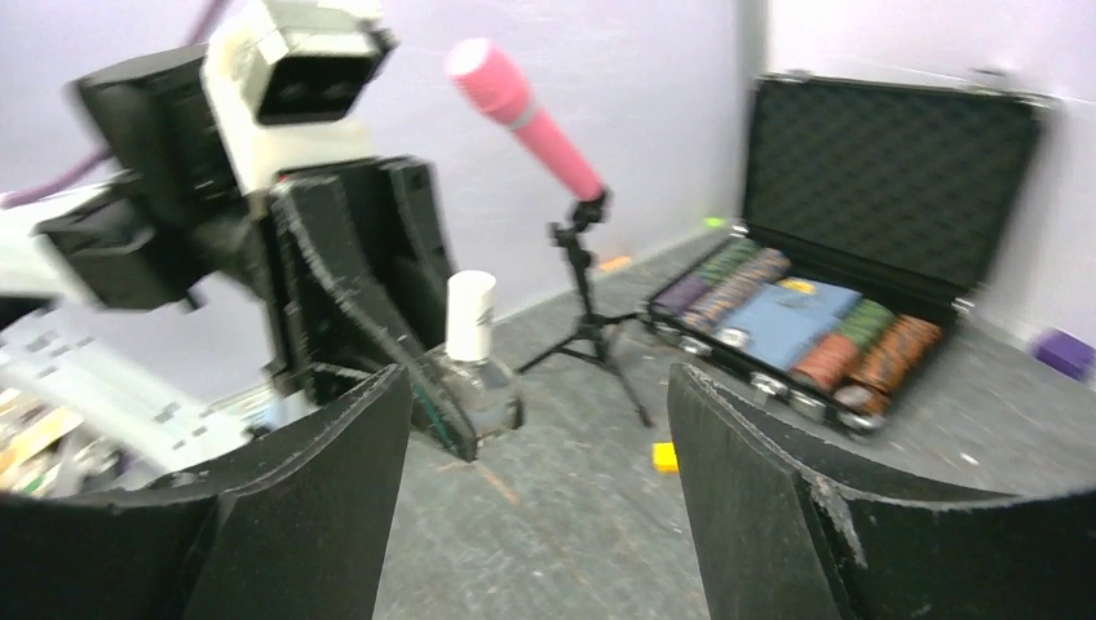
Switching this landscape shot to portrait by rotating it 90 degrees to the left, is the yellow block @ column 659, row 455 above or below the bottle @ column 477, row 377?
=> Above.
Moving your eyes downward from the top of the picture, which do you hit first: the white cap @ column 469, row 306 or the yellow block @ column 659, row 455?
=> The white cap.
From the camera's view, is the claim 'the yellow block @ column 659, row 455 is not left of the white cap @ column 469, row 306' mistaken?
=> No.
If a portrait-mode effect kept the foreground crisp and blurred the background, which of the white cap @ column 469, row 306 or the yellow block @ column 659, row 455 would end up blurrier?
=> The yellow block.
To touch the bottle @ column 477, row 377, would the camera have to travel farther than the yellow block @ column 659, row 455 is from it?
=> No.
